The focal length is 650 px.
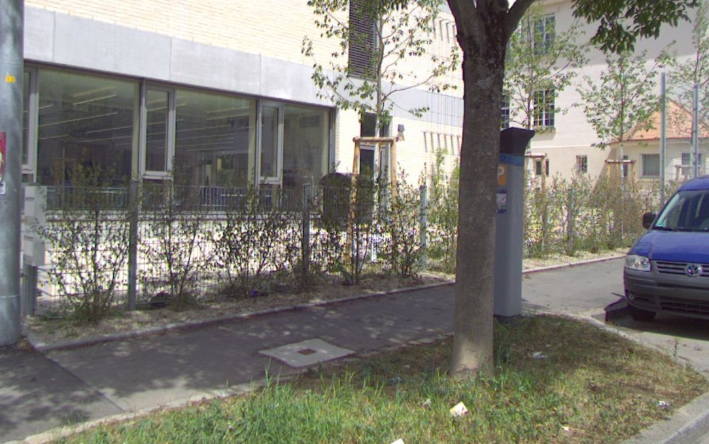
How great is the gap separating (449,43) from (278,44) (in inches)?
298

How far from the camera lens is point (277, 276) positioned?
824 cm

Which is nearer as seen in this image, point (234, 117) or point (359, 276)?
point (359, 276)

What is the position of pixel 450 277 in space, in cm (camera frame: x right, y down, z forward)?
(131, 74, 947)

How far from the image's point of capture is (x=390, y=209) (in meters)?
8.51

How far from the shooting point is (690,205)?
9.73 m

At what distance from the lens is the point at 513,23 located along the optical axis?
4726 millimetres

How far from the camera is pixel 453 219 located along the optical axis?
9925 millimetres

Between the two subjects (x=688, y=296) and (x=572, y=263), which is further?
(x=572, y=263)

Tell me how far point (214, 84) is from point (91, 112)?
21.3ft

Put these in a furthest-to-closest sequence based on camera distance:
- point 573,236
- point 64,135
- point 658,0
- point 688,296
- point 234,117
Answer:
point 64,135 → point 234,117 → point 573,236 → point 688,296 → point 658,0

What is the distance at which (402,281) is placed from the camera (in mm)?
8948

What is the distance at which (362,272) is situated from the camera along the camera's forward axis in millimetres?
8628

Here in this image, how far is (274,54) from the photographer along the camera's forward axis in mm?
15956

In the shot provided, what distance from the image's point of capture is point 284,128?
16.6m

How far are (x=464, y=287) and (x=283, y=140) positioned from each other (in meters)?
8.74

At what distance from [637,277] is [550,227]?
4.40 meters

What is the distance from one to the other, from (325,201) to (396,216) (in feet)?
4.35

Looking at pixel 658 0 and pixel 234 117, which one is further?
pixel 234 117

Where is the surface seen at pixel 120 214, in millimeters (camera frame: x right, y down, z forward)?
(-2197, -63, 5866)

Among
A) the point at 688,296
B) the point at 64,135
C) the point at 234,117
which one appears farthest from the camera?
the point at 64,135

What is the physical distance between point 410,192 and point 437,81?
12881 mm

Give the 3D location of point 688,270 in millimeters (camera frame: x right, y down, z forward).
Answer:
(3542, 487, 7686)
